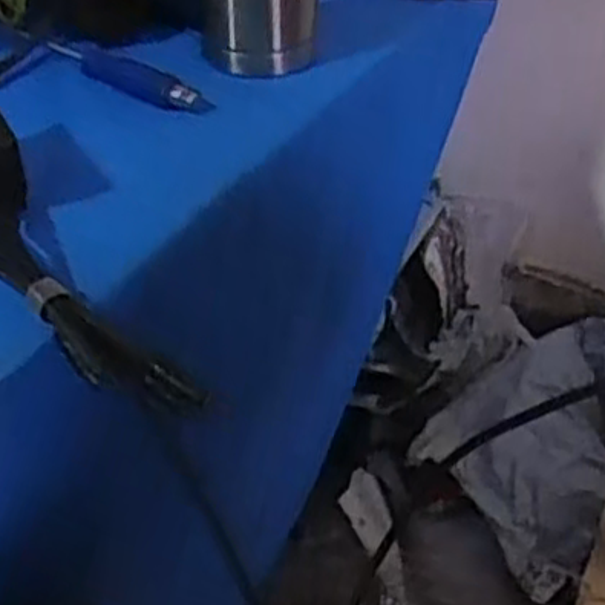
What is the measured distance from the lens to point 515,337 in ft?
3.21

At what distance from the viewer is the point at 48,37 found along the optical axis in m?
0.67

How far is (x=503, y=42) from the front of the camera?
2.981 feet

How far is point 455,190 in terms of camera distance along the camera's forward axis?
40.45 inches

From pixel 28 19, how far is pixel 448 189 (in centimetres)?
49.2

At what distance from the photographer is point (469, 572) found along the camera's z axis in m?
0.97

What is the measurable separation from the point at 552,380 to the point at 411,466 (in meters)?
0.17

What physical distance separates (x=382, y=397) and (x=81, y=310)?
57.5 cm

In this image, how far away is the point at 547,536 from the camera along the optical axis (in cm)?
96.3

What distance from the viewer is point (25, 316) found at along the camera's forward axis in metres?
0.46

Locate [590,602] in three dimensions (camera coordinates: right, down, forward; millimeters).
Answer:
(241, 250, 847)

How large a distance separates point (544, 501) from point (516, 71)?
41.3 cm

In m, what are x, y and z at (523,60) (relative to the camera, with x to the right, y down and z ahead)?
(0.207, -0.227, 0.919)

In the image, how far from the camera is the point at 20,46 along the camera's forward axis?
2.147 ft

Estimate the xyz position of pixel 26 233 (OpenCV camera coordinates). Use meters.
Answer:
(-0.140, -0.035, 0.503)

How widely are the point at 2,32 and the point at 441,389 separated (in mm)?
557

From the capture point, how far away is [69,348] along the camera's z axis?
17.54 inches

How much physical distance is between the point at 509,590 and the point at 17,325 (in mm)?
649
